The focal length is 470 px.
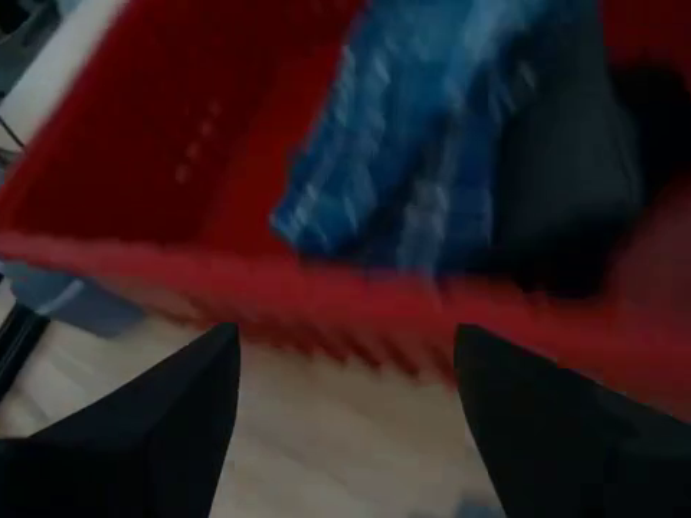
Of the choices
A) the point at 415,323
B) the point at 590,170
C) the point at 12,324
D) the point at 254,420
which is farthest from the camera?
the point at 12,324

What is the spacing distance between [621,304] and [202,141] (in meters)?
0.441

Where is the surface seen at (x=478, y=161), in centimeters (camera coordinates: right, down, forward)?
(9.5, -7.1, 34.8)

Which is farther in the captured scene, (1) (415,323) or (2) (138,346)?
(2) (138,346)

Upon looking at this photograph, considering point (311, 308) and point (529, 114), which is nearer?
point (311, 308)

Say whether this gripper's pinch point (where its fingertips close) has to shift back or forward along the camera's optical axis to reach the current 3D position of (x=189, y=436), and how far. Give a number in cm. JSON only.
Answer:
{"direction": "back", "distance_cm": 3.9}

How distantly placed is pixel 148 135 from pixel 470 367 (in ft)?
1.522

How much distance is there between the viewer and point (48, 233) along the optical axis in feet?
1.270

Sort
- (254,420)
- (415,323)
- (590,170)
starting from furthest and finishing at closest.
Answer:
1. (254,420)
2. (590,170)
3. (415,323)

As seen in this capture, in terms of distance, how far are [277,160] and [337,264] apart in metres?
0.228

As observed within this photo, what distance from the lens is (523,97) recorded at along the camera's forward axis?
13.79 inches

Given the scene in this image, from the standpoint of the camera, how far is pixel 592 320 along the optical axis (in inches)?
6.51

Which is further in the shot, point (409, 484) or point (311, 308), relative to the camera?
point (409, 484)

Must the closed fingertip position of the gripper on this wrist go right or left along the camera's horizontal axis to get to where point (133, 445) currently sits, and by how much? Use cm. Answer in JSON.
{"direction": "left", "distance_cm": 2.7}

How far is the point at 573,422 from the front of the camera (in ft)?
0.222

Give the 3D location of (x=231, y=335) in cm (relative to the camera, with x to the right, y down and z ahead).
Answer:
(-2.4, 1.6, 9.6)

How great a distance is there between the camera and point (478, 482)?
1.198 ft

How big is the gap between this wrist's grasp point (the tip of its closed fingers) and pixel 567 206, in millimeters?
251

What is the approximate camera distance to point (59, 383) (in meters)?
0.574

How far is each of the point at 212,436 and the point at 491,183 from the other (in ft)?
1.002

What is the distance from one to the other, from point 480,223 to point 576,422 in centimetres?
28.8

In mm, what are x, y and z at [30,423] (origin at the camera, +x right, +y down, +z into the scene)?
(-403, 211, 560)

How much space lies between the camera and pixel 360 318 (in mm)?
197

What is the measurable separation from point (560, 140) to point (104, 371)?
54.7 cm

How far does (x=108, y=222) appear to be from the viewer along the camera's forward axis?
0.439 metres

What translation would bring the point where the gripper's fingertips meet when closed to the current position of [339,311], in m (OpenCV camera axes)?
(-0.004, 0.003, 0.091)

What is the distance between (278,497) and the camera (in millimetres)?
411
